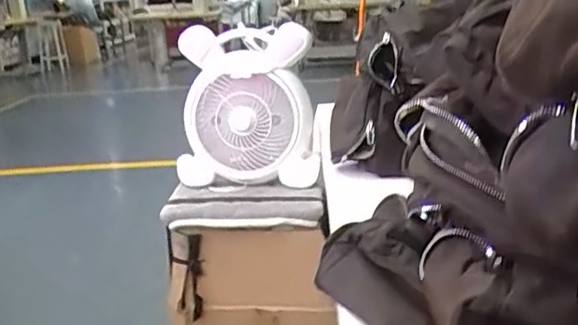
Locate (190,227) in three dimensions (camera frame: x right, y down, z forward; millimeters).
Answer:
(-163, 107, 1002)

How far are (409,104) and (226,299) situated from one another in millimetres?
610

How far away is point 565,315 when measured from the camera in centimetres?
34.1

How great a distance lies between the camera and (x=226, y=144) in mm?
1085

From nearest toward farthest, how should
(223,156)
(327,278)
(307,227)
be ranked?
(327,278) → (307,227) → (223,156)

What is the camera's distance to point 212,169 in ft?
3.609

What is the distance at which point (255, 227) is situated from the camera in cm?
99.7

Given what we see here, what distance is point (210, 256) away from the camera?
1.019 m

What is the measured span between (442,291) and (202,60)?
757 mm

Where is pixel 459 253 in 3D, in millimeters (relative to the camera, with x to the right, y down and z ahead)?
(126, 67, 445)

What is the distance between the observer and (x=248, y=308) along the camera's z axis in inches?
40.15

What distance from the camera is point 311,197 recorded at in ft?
3.425

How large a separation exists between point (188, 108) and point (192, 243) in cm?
25.2

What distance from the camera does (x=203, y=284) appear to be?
103.1cm

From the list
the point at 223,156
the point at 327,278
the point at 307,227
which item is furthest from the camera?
the point at 223,156

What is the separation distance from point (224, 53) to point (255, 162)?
0.659 ft

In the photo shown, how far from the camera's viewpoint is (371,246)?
0.515 meters

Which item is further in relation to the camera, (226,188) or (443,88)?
(226,188)

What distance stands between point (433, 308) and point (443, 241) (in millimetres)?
66

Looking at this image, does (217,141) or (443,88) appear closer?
(443,88)

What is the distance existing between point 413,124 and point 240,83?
0.592 metres

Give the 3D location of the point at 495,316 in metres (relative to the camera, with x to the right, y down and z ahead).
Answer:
(0.122, 0.091, 0.358)
